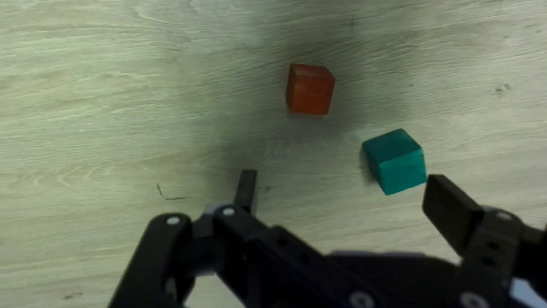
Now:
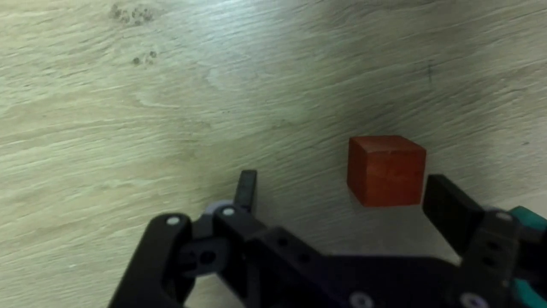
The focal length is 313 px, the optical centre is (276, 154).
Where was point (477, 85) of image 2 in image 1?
[384, 38]
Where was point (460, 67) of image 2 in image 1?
[373, 23]
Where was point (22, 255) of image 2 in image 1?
[44, 118]
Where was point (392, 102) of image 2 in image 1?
[322, 42]
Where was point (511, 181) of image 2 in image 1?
[397, 110]
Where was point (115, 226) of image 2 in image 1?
[114, 106]
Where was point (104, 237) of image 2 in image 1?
[106, 113]
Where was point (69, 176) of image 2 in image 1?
[81, 64]
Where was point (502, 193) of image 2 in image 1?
[389, 118]
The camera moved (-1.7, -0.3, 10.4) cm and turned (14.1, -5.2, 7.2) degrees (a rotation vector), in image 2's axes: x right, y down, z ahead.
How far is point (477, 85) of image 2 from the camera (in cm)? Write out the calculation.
Same point in image 1: (384, 38)
Lens distortion: small
Corrected for the turn = (384, 38) rotated by (-14.1, 5.2, -7.2) degrees = (398, 104)
Parallax in x = 398 - 477 = -79 px
Pixels from centre = 398 - 276 = 122 px
Depth = (focal length * move right - pixels from centre * move ahead) / parallax = (313 * (-1.7) - 122 * 10.4) / (-79) = (-532.1 - 1268.8) / (-79) = -1800.9 / (-79) = 22.8 cm
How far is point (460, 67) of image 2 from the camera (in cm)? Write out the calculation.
Same point in image 1: (373, 23)
Lens distortion: small
Corrected for the turn = (373, 23) rotated by (-14.1, 5.2, -7.2) degrees = (385, 92)
Parallax in x = 385 - 460 = -75 px
Pixels from centre = 385 - 276 = 109 px
Depth = (focal length * move right - pixels from centre * move ahead) / parallax = (313 * (-1.7) - 109 * 10.4) / (-75) = (-532.1 - 1133.6) / (-75) = -1665.7 / (-75) = 22.2 cm
